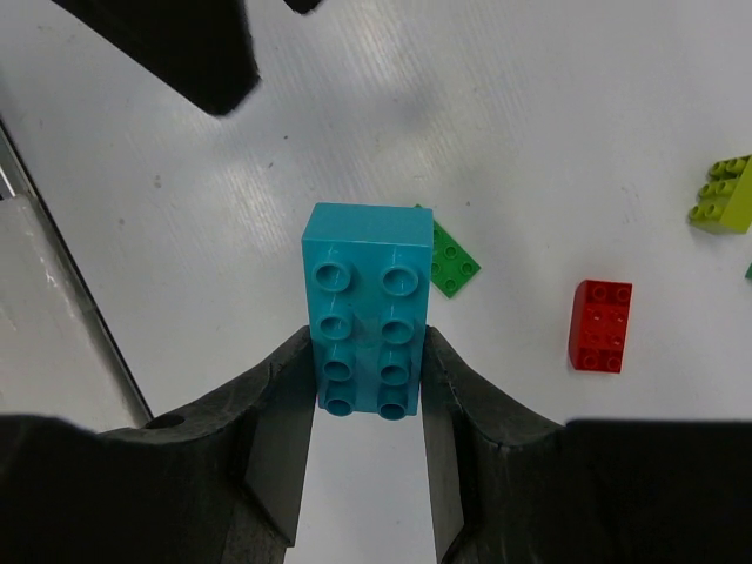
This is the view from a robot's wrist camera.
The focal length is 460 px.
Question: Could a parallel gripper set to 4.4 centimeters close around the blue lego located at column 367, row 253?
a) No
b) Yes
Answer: b

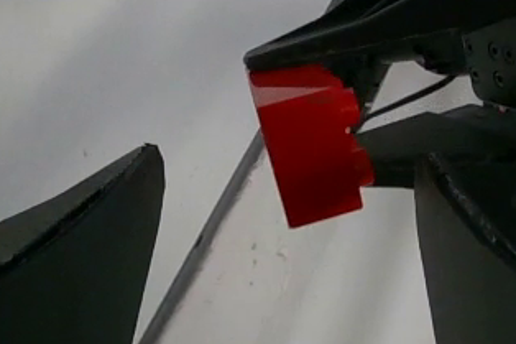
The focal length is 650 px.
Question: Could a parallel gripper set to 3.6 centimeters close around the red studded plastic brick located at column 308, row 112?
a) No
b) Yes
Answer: b

